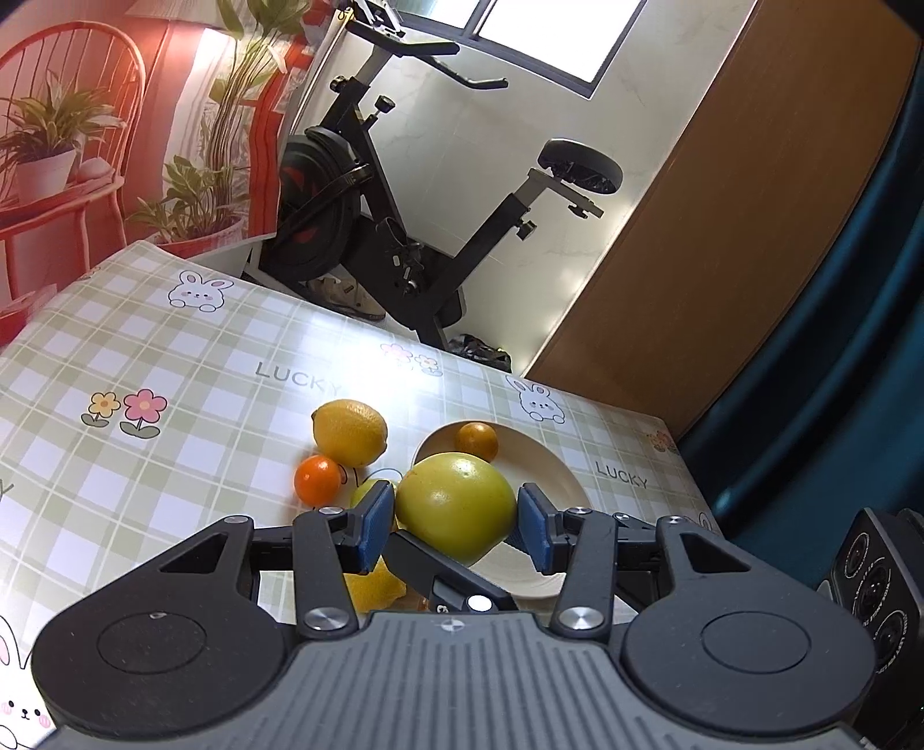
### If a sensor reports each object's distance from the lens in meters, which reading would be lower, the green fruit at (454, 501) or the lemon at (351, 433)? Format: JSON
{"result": "the green fruit"}

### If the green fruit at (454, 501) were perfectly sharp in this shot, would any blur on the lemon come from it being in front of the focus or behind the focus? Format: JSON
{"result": "behind the focus"}

